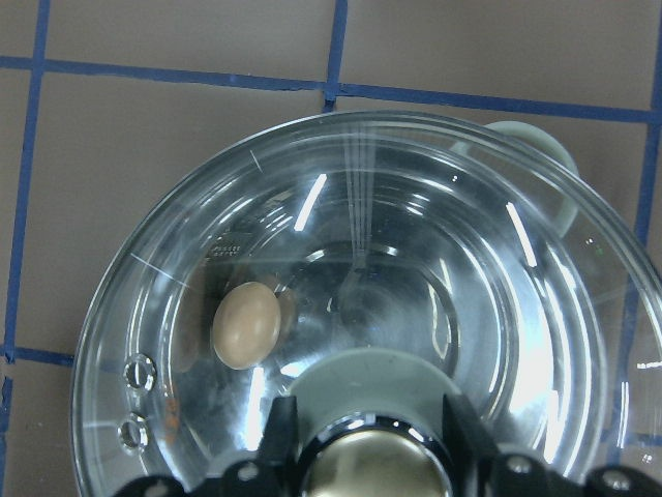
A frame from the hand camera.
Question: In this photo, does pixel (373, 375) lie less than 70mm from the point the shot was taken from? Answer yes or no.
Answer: No.

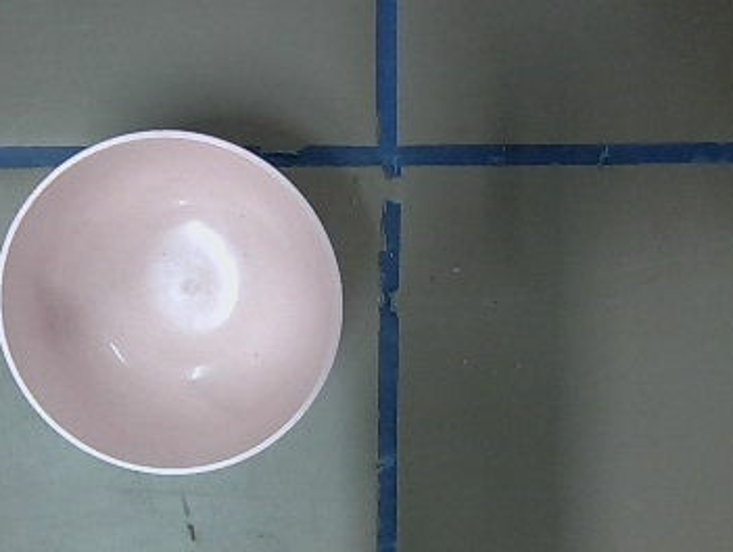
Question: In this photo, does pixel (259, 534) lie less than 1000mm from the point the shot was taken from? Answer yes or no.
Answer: Yes.

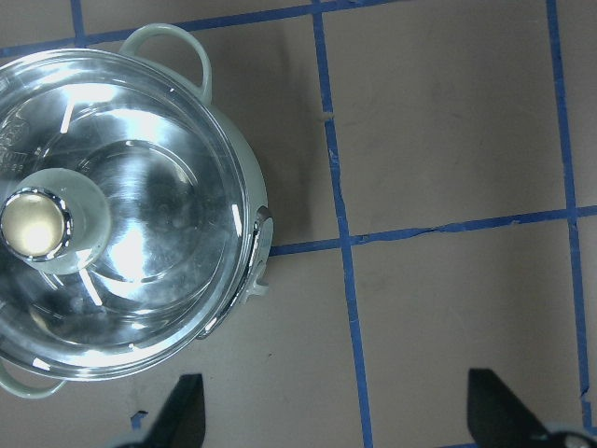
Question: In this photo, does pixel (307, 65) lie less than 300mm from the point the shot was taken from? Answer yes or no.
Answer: No.

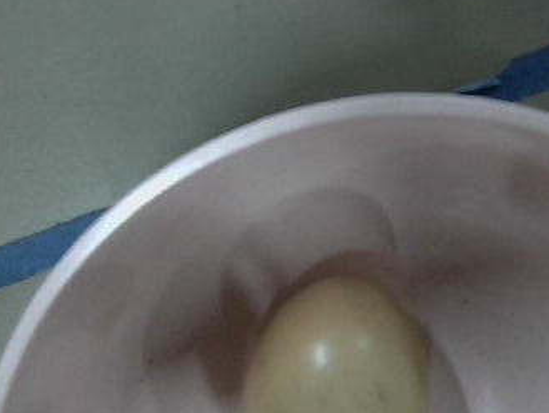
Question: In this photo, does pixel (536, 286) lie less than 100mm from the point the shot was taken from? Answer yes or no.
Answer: No.

